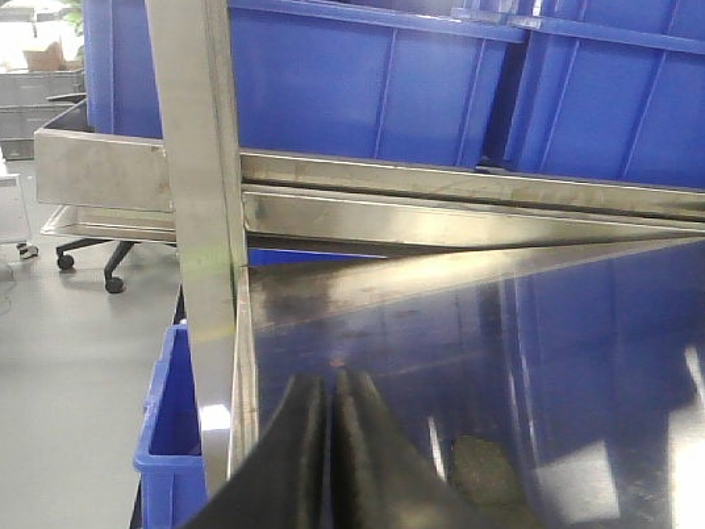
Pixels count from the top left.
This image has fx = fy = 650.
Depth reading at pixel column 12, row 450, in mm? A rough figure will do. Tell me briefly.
About 1599 millimeters from the camera.
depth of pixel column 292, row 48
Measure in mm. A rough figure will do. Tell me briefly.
Around 677 millimeters.
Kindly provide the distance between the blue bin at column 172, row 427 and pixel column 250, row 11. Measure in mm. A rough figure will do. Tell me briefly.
I'd say 567 millimeters.
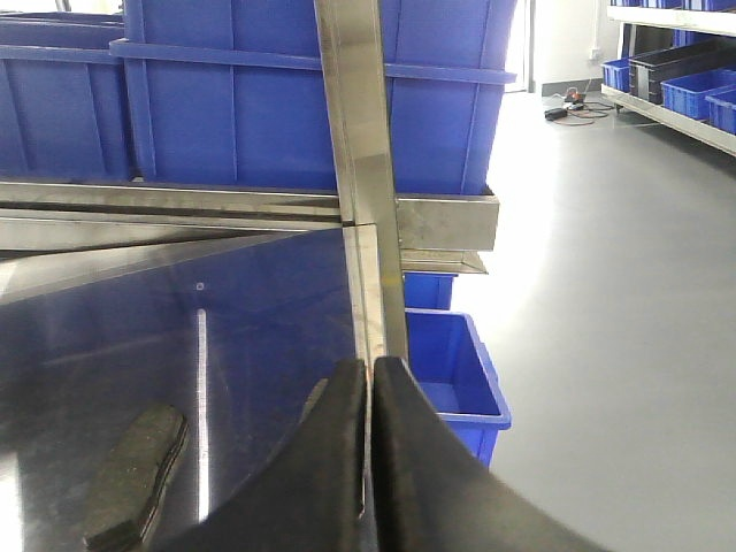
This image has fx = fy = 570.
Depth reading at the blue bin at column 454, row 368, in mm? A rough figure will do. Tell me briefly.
About 1311 millimeters from the camera.
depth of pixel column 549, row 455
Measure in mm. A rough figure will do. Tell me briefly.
Around 1452 millimeters.
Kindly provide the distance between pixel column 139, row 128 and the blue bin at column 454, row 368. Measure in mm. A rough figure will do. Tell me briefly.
I'd say 878 millimeters.
